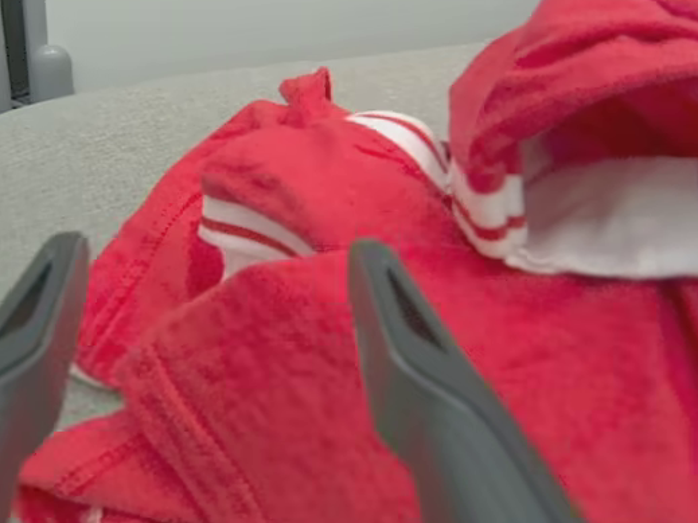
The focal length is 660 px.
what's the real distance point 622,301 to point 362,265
Approximately 8.1 cm.
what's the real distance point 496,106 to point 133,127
Approximately 24.3 cm.
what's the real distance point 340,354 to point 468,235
Approximately 4.5 cm.
